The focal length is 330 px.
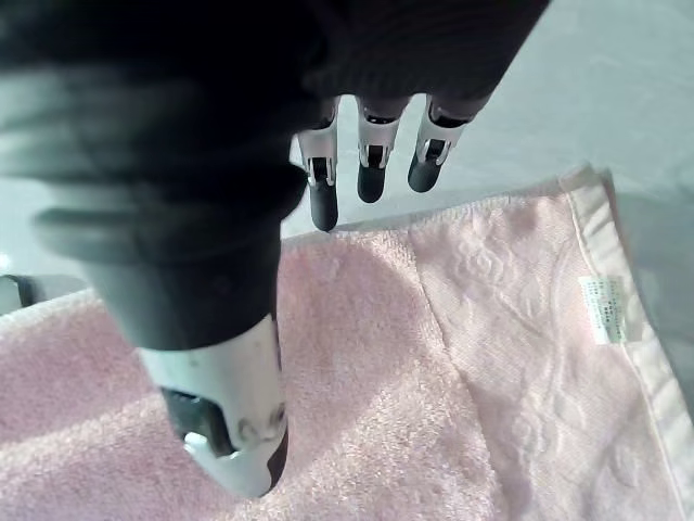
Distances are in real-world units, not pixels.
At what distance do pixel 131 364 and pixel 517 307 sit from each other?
0.194 meters

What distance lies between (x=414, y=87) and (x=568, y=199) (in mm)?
161

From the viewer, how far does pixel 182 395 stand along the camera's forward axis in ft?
0.195

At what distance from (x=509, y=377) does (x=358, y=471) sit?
0.088 m

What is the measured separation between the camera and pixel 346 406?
158 mm

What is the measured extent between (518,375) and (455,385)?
0.110 ft

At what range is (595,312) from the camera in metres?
0.171

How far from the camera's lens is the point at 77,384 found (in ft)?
0.493

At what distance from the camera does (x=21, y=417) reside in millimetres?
145

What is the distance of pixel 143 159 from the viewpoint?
4.0 cm

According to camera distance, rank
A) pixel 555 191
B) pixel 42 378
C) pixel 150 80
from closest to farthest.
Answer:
pixel 150 80
pixel 42 378
pixel 555 191

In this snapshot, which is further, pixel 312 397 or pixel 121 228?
pixel 312 397

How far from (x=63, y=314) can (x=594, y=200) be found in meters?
0.283

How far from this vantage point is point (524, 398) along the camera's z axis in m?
0.162

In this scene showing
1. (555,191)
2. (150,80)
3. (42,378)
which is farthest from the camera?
(555,191)

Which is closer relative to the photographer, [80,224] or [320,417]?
[80,224]

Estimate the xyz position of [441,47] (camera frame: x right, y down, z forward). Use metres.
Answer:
(0.018, -0.039, 0.057)

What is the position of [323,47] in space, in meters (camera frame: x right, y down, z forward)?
(-0.002, -0.033, 0.048)

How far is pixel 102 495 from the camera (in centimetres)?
14.2

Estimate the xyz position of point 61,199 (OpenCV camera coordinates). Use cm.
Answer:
(-3.7, -1.0, 4.3)

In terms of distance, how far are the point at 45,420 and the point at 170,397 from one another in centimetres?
14.1

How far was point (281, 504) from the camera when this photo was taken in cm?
14.6
